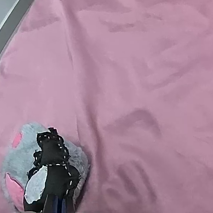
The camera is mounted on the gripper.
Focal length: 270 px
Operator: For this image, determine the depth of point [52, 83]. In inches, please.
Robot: 14.2 inches
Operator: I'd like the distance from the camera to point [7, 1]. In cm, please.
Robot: 136.5 centimetres
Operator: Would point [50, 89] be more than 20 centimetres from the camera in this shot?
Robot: yes
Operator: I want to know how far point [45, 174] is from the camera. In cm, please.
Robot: 14.1 centimetres
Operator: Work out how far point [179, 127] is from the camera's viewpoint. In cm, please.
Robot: 24.7 centimetres
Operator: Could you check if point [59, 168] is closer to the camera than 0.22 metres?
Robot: yes
